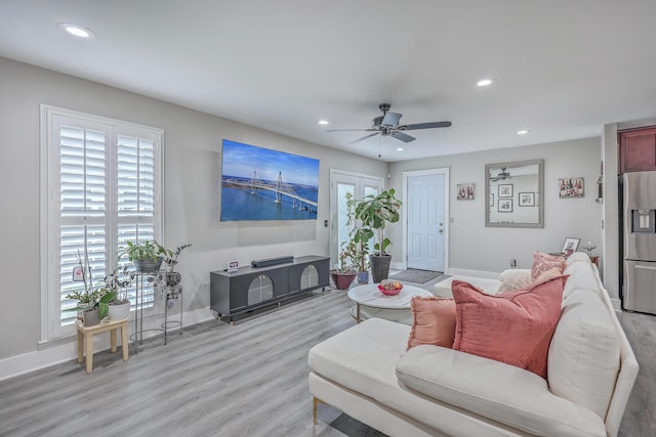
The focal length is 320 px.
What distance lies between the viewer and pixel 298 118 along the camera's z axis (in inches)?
158

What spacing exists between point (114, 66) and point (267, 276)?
2.66m

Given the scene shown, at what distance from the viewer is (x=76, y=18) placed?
1981 millimetres

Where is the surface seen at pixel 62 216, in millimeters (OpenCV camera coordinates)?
(-2310, -18, 2746)

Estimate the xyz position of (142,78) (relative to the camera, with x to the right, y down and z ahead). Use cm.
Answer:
(-167, -127, 286)

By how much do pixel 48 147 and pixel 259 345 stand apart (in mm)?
2539

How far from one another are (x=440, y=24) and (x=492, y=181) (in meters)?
4.61

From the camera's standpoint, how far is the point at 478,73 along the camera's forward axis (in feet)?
8.95

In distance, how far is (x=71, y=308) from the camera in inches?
107

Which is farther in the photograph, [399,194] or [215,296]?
[399,194]

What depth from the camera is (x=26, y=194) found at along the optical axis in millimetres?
2588

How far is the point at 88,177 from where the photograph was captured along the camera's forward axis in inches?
113

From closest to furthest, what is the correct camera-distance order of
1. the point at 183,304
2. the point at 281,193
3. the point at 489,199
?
the point at 183,304, the point at 281,193, the point at 489,199

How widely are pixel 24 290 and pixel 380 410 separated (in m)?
2.95

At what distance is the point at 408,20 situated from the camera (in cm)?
199

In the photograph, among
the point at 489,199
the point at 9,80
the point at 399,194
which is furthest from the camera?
the point at 399,194

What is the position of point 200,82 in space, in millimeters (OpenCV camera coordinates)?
(-1189, -1271, 2947)

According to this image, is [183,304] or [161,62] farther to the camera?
[183,304]

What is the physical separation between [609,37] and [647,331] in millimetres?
3232

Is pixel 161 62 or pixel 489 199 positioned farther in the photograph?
pixel 489 199

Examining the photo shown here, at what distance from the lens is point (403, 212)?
713cm

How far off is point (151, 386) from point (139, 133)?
238cm

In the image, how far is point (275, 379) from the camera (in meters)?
2.50
